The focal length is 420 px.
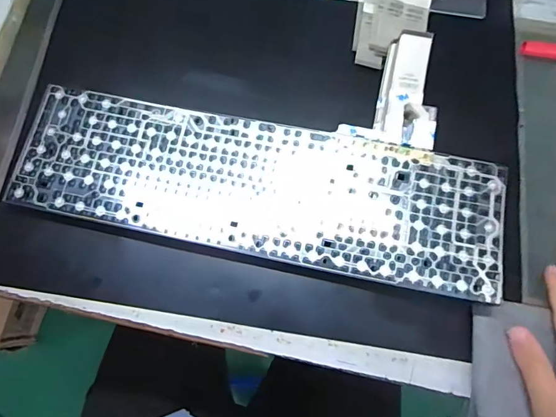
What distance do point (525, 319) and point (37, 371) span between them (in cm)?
118.8

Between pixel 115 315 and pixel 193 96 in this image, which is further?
pixel 193 96

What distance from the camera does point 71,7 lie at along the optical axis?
0.429m

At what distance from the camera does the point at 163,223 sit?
1.175 ft

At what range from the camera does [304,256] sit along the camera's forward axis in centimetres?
35.9

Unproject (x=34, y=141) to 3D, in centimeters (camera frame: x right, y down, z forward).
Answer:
(-22.8, -6.3, 37.5)

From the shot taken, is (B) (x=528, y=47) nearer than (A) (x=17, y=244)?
No

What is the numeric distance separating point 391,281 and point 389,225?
0.048m

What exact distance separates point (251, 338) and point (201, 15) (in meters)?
0.331

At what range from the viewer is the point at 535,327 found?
0.367 metres

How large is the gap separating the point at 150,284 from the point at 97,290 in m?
0.045

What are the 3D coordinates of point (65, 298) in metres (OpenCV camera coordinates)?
(-0.188, 0.079, 0.358)

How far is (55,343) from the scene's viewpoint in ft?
3.724

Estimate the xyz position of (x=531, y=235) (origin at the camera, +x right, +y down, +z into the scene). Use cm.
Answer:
(22.8, 2.4, 39.6)

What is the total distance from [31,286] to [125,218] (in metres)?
0.104

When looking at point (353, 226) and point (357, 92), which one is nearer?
point (353, 226)

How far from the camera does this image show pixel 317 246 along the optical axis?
36.3 centimetres

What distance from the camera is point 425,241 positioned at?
36.6 centimetres

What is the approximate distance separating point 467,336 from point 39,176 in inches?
15.77

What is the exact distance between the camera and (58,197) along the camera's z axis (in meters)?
0.361

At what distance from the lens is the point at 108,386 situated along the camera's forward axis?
1.861 feet
